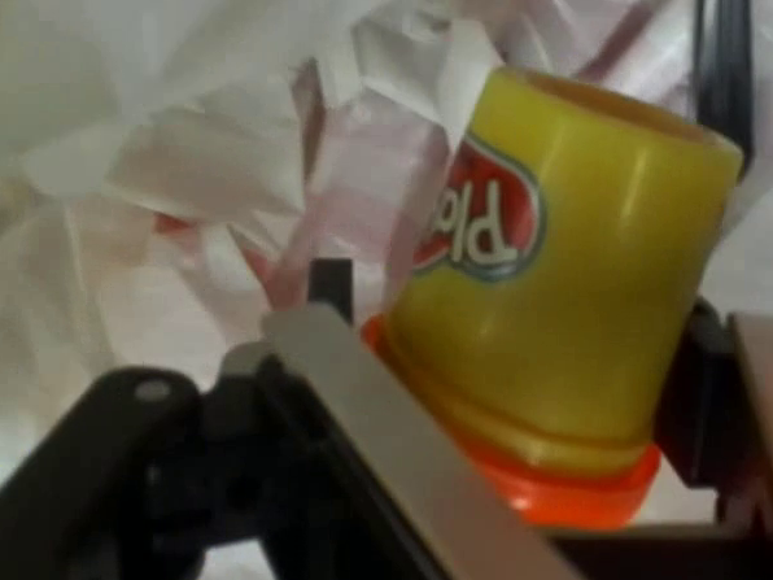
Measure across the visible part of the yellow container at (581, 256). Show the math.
True size ~ 4.0 cm
Edges: (415, 256), (677, 340)
Size in pixels = sqrt((677 - 415)**2 + (340 - 256)**2) = 275 px
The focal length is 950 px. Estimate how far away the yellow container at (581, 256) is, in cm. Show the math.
Depth = focal length * true size / size in pixels = 950 * 4.0 / 275 = 13.8 cm
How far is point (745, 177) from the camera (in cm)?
25.6
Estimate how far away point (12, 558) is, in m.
0.09
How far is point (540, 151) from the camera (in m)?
0.13
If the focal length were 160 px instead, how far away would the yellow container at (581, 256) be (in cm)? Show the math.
Depth = focal length * true size / size in pixels = 160 * 4.0 / 275 = 2.3 cm
